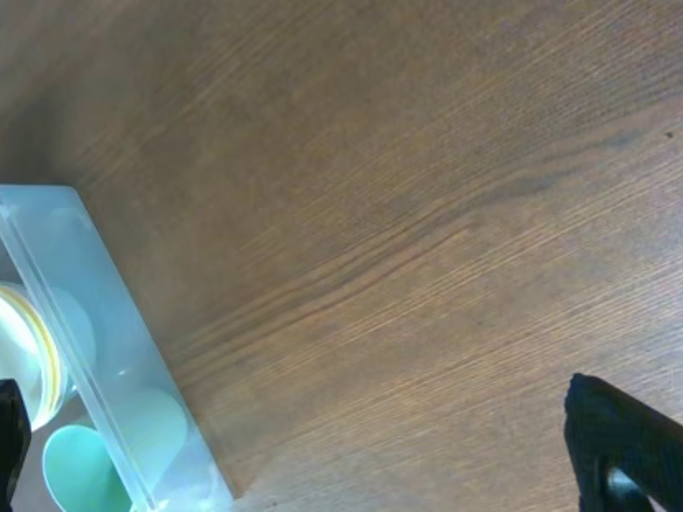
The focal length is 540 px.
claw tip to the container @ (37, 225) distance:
33.8cm
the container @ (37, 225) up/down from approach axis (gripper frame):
down 9.6cm
